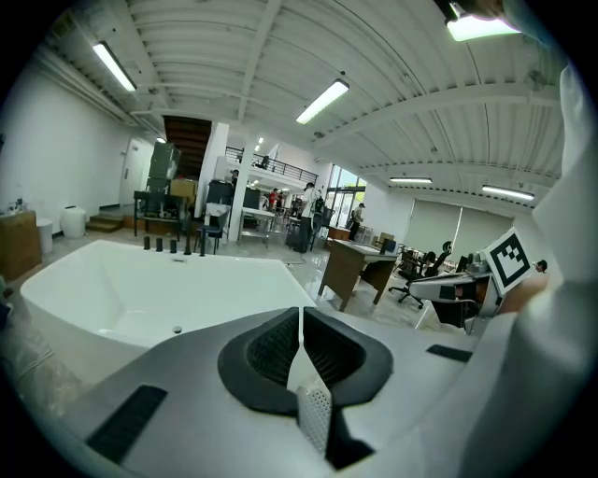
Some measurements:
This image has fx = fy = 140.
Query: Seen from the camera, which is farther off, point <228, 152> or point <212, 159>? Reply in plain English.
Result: Of point <228, 152> and point <212, 159>, the camera is farther from point <228, 152>.
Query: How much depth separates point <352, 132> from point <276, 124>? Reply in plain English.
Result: Along the viewing axis, point <276, 124> lies beyond point <352, 132> by 1.8 ft.
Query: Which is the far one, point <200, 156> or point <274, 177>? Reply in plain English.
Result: For point <200, 156> versus point <274, 177>, the deeper object is point <274, 177>.
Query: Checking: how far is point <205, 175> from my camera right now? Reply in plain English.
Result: Looking through the camera, point <205, 175> is about 8.9 ft away.
